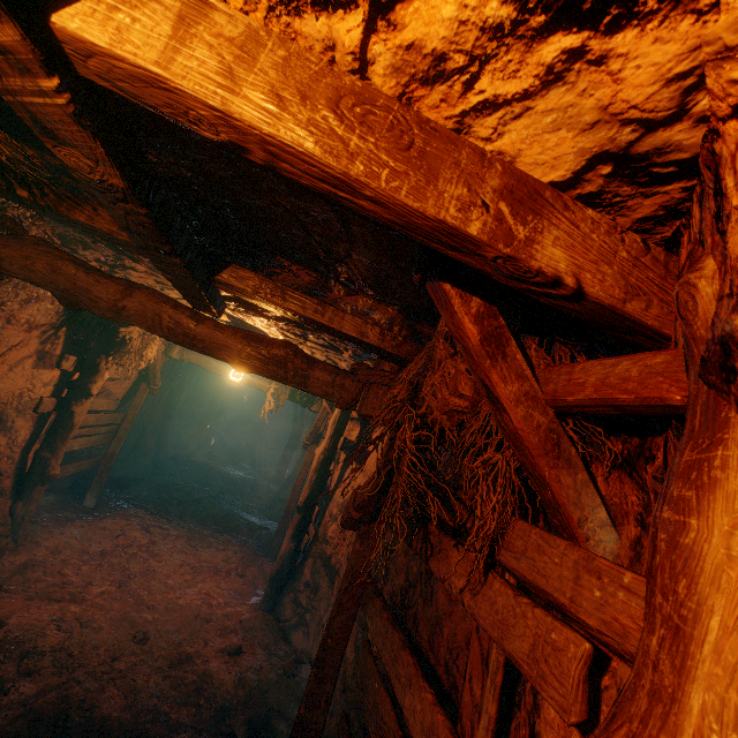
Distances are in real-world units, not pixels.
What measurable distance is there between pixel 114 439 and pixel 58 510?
1.62 meters

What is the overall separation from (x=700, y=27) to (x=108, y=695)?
591cm

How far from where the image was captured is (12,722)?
3129mm

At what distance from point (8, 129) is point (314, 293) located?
2.34 meters

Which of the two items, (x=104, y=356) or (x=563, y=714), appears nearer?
(x=563, y=714)

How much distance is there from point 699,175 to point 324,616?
6.41 meters

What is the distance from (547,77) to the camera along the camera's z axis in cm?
94

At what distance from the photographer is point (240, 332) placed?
3279mm

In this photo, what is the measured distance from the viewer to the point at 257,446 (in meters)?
22.1

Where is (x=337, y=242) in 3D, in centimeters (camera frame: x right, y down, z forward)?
(-21, -82, 241)

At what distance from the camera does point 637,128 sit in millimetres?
971

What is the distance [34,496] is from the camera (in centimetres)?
570

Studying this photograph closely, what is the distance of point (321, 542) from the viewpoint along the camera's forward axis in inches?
247

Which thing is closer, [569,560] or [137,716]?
[569,560]

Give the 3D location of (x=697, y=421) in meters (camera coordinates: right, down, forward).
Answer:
(0.84, 0.13, 0.95)

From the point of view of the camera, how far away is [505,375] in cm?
157

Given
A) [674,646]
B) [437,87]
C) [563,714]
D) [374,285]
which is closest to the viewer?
[674,646]

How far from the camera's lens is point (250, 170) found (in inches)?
68.6

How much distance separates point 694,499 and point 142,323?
358 cm

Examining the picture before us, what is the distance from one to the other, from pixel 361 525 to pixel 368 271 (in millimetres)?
2124

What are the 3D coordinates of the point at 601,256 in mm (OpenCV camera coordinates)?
(723, -350, 1147)

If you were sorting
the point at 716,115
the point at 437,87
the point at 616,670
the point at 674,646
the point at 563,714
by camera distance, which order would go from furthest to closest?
the point at 616,670, the point at 563,714, the point at 437,87, the point at 716,115, the point at 674,646

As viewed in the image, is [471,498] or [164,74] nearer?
[164,74]
